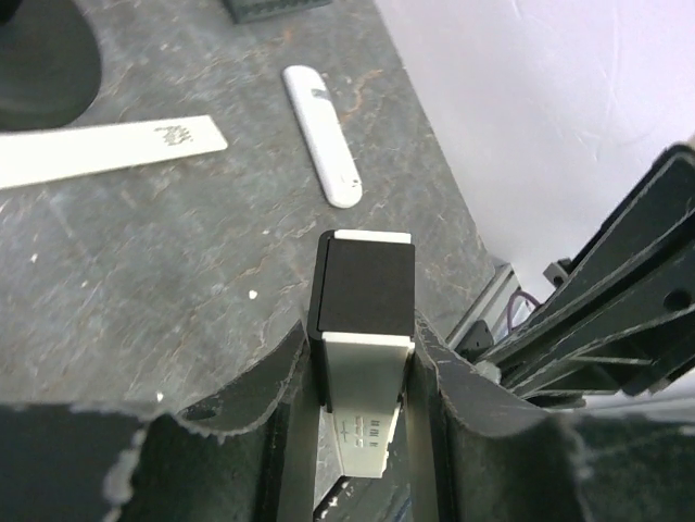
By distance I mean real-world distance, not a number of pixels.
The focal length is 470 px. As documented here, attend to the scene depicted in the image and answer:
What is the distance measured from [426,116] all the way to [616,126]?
26.9cm

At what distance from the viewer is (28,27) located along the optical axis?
0.843 ft

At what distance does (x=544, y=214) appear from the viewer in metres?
0.722

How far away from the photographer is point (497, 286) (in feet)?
2.305

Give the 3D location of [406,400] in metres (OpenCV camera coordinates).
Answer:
(0.015, 0.034, 0.115)

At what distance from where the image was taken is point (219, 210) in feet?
1.118

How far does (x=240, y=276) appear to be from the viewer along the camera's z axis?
0.337 meters

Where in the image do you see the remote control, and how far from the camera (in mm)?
[363,286], 101 mm

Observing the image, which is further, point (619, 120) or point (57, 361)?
point (619, 120)

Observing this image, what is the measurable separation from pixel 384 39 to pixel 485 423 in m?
0.699

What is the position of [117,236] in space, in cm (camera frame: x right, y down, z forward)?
(-13.3, -1.4, 27.7)

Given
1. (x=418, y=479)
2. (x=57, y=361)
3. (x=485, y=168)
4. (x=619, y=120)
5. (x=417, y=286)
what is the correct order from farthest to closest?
(x=485, y=168)
(x=619, y=120)
(x=417, y=286)
(x=57, y=361)
(x=418, y=479)

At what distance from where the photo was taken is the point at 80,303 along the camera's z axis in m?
0.250

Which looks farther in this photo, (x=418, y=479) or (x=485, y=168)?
(x=485, y=168)

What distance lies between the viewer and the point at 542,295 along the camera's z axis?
770 mm

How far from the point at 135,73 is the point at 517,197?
23.06 inches

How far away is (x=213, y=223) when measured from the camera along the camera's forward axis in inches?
13.09

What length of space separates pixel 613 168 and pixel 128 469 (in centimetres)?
75.2
